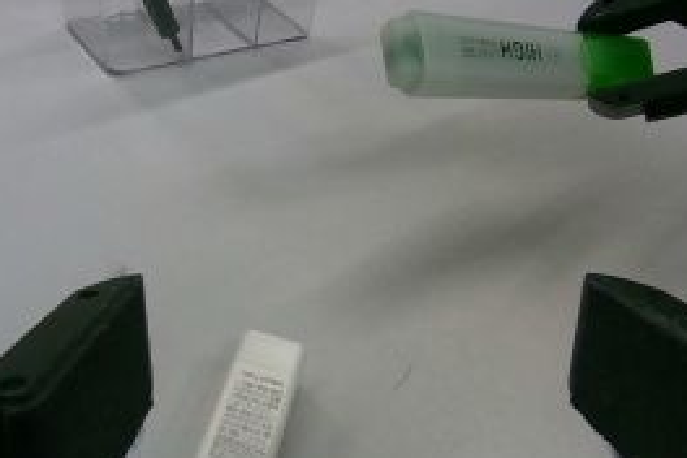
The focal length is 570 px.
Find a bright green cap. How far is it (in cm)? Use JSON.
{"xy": [615, 53], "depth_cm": 20.6}
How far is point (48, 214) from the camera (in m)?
0.207
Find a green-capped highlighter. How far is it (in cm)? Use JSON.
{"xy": [464, 58], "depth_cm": 17.9}
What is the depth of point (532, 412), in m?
0.189
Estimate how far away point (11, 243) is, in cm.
19.5
